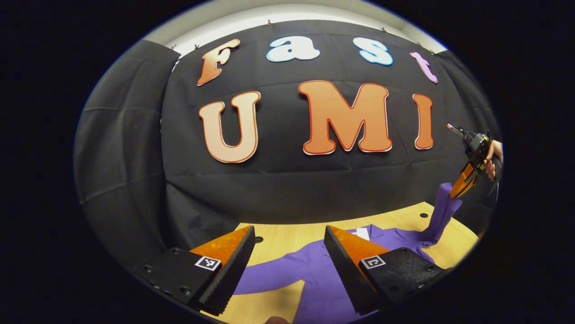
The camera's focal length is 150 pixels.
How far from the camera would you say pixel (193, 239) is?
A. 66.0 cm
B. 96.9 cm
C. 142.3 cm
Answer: A
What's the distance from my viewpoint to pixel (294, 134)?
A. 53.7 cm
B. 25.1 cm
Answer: A
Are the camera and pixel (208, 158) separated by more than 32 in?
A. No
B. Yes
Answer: A
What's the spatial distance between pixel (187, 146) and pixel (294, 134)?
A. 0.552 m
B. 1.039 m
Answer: A
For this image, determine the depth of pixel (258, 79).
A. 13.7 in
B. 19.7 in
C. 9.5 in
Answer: B
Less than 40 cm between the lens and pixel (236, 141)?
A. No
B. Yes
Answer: A
